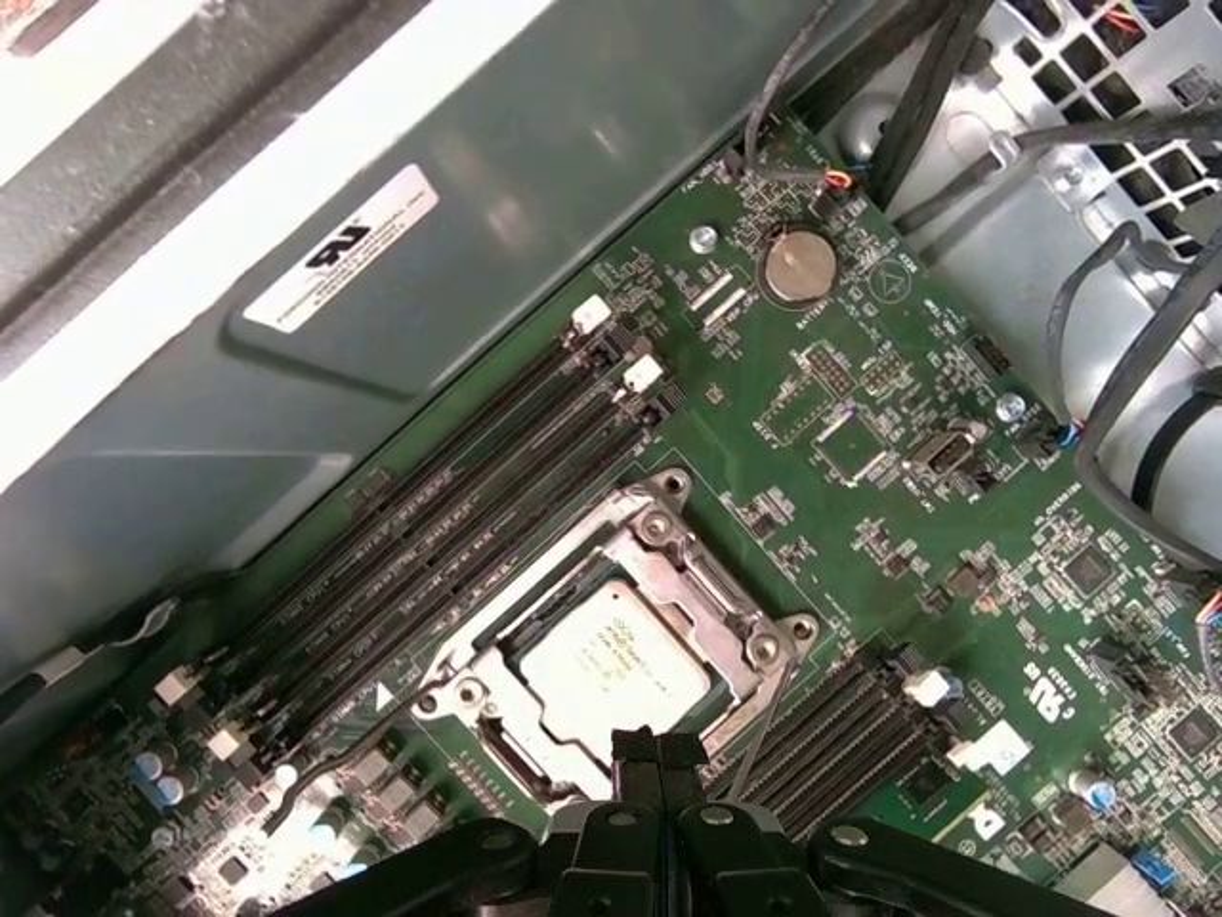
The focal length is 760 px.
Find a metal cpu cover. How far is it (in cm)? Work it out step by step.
Pixel: (621, 629)
Edge pixels: (504, 765), (723, 568)
Span in pixels = √((723 − 504)² + (765 − 568)²) = 295 px
Physical span ≈ 8.3 cm
Distance from the camera = focal length × physical span ÷ span in pixels = 760 × 8.3 ÷ 295 = 21.4 cm
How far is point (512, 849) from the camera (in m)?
0.100
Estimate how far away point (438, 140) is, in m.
0.098
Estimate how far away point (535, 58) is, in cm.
10.0
